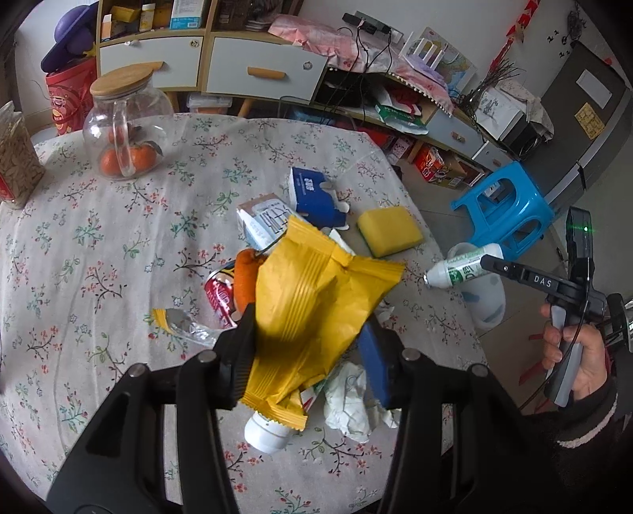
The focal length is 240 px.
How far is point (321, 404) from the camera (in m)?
0.196
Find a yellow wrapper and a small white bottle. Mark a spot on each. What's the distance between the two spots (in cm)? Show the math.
Yellow wrapper: pixel (317, 293), depth ≈ 9.9 cm
Small white bottle: pixel (449, 272), depth ≈ 28.1 cm
Difference in the image plane ≈ 18.4 cm
Depth difference = 28.1 - 9.9 = 18.2 cm
Distance = sqrt(difference in the image plane^2 + depth difference^2) = sqrt(18.4^2 + 18.2^2) = 25.9 cm
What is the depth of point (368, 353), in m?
0.089
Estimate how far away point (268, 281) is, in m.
0.104
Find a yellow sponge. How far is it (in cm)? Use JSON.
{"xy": [390, 231], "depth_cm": 30.4}
